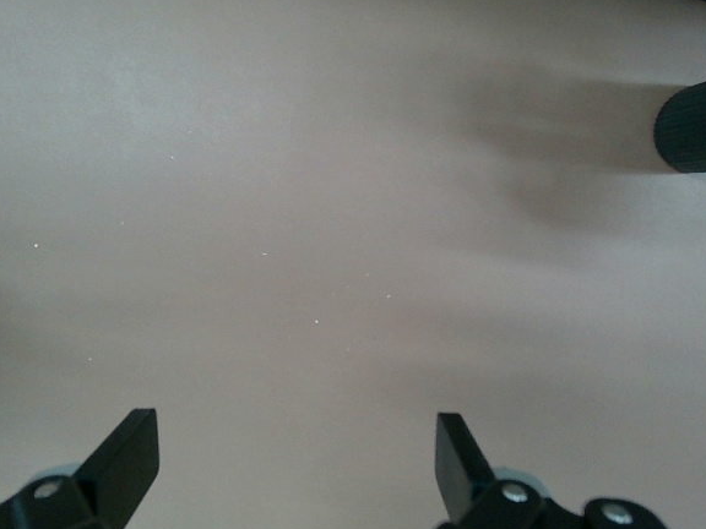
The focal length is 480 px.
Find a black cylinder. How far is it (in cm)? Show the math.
Location: (688, 127)
Edges: (687, 87), (687, 172)
Apparent span = 172 − 87 = 85 px
Actual span ≈ 8.6 cm
Depth = focal length × actual span / apparent span = 480 × 8.6 / 85 = 48.6 cm
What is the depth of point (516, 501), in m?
0.10
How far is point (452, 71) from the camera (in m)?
0.51
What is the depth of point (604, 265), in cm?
54.0
